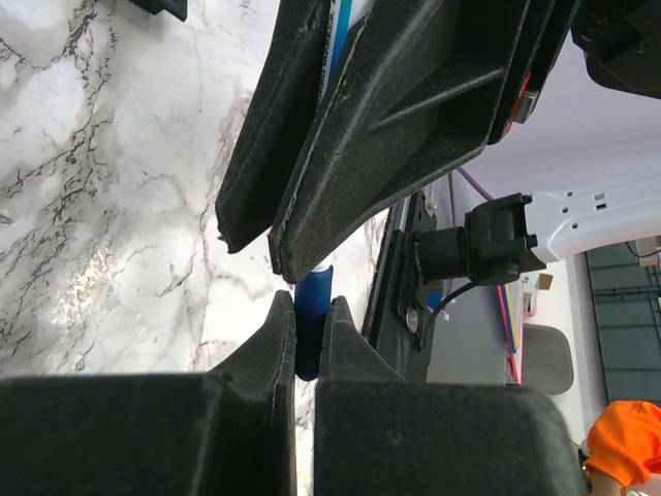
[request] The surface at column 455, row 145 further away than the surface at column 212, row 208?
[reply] no
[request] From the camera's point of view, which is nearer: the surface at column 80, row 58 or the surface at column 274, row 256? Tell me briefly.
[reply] The surface at column 274, row 256.
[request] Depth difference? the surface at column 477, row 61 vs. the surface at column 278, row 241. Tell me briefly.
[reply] by 1.0 inches
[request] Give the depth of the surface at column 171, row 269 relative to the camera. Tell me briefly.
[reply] The camera is 8.9 inches from the surface at column 171, row 269.
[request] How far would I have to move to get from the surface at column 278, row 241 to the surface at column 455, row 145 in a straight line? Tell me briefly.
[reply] That's roughly 2.7 inches.
